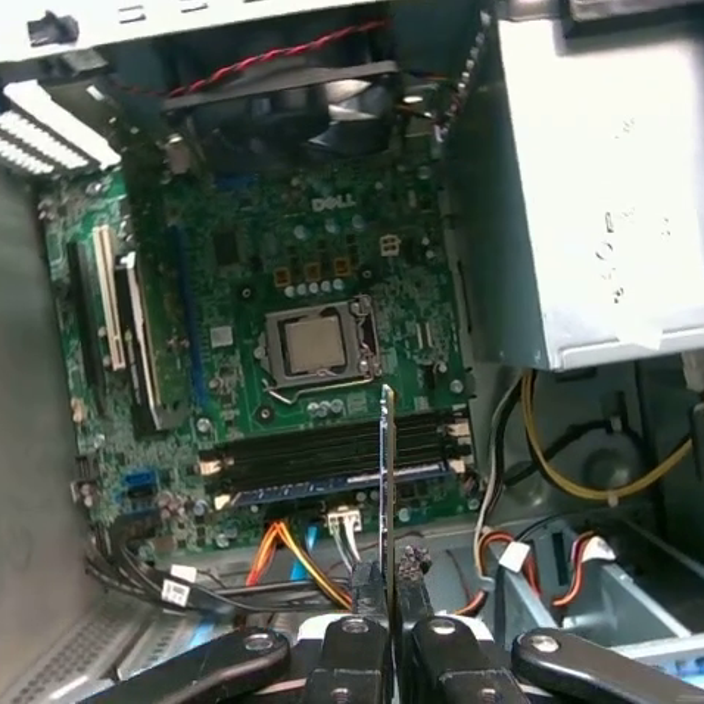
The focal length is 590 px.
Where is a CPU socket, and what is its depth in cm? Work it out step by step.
Pixel: (324, 343)
Opposite edges: (259, 353), (376, 335)
Apparent span = √((376 - 259)² + (353 - 335)²) = 118 px
True span ≈ 7.2 cm
Distance from the camera = focal length · true span / apparent span = 590 · 7.2 / 118 = 36.0 cm
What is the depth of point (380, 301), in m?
0.357
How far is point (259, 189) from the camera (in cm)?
35.8
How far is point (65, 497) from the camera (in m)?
0.343
